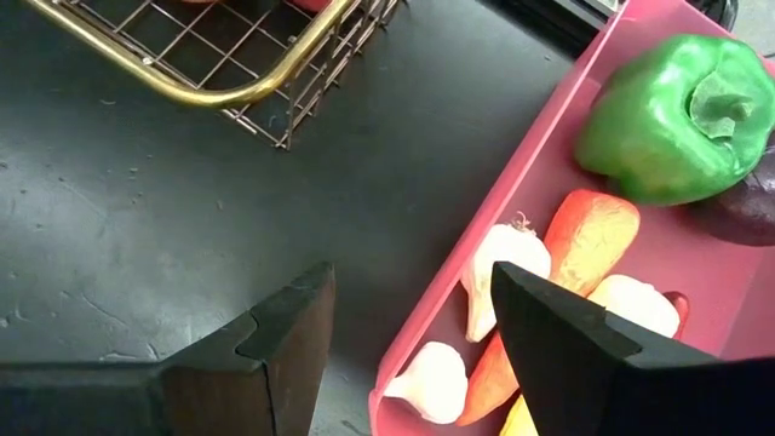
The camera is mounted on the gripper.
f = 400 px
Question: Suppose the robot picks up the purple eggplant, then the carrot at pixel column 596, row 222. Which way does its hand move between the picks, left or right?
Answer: Left.

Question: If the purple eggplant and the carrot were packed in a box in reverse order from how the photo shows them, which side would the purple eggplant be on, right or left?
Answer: Left.

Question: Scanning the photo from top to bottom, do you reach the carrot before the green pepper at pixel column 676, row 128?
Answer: No.

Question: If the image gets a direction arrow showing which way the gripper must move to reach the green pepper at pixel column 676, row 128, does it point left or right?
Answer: Right.

